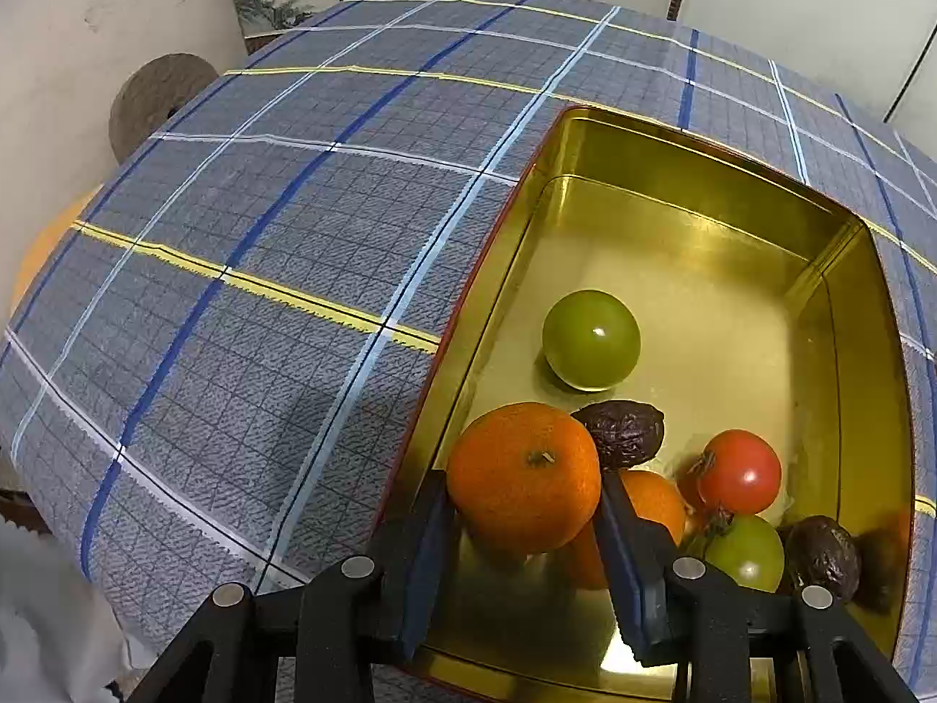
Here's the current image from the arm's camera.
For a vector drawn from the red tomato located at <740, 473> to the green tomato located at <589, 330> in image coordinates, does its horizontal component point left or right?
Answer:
Left.
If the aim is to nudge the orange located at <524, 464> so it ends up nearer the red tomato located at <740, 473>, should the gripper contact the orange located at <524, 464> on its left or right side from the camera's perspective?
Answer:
Left.
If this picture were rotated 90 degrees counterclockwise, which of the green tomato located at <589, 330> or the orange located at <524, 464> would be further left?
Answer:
The green tomato.
